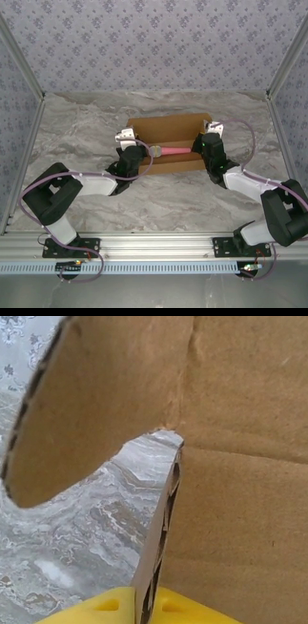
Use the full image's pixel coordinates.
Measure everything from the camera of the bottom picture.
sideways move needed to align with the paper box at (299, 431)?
37 mm right
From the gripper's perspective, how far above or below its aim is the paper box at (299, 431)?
42 mm up
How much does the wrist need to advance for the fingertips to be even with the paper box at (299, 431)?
14 mm
